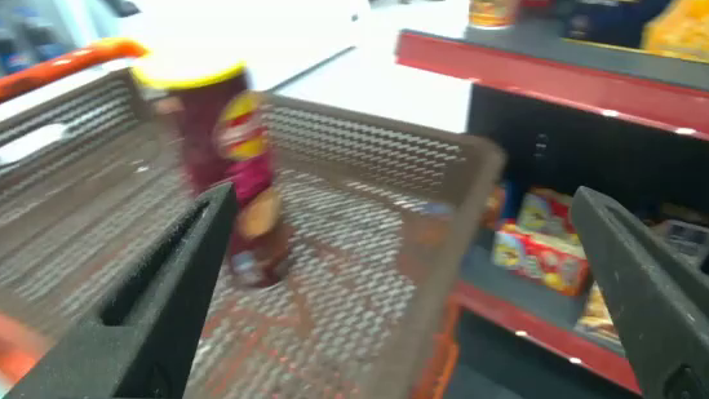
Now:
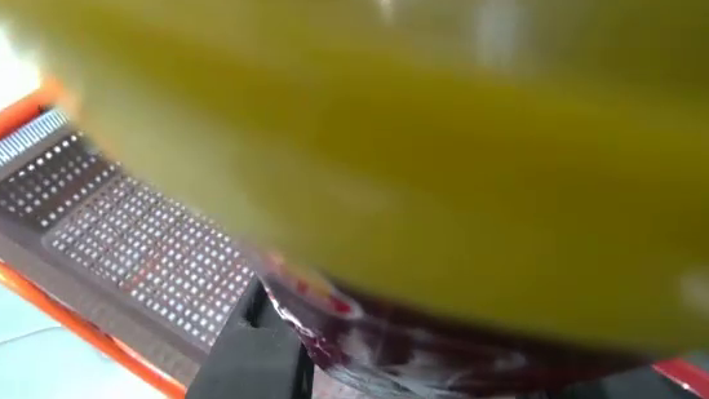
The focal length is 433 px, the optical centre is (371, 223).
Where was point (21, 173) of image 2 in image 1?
out of view
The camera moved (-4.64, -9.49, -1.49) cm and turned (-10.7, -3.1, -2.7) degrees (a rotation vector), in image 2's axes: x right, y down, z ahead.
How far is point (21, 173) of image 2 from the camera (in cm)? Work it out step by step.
Same point in image 1: out of view, so can't triangulate
Estimated depth ≈ 42.6 cm
